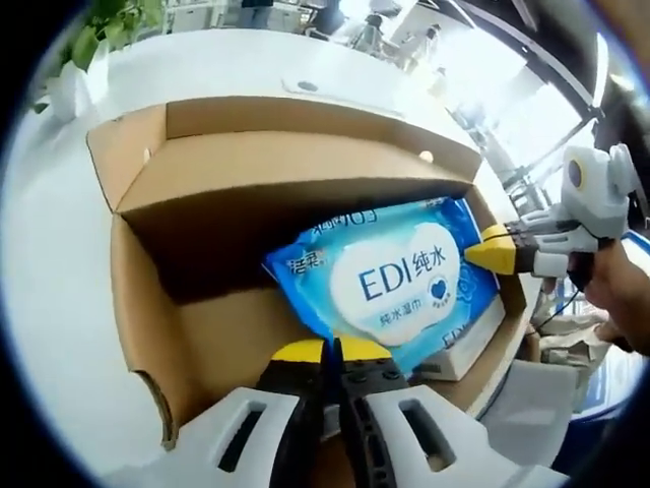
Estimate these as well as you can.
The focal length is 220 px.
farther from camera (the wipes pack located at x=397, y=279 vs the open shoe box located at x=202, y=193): wipes pack
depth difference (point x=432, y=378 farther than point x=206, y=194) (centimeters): 5.3
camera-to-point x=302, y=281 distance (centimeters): 11.9
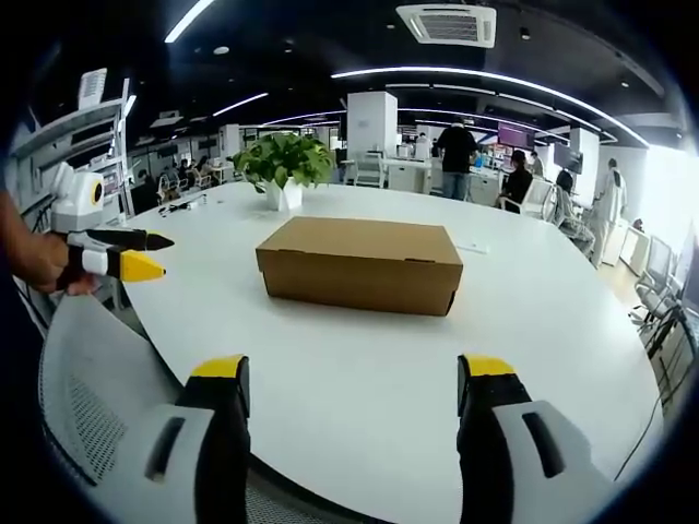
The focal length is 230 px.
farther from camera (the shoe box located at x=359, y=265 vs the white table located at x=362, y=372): shoe box
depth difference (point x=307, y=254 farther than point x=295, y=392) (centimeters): 10.1
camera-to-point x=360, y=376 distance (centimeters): 23.5
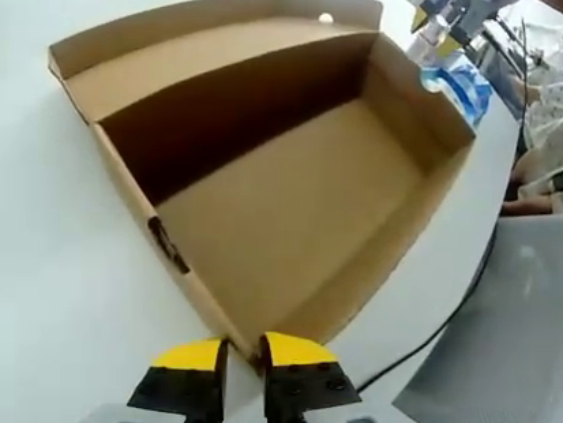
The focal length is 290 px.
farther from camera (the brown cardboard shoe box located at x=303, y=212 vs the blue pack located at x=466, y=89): blue pack
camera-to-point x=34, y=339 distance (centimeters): 13.3
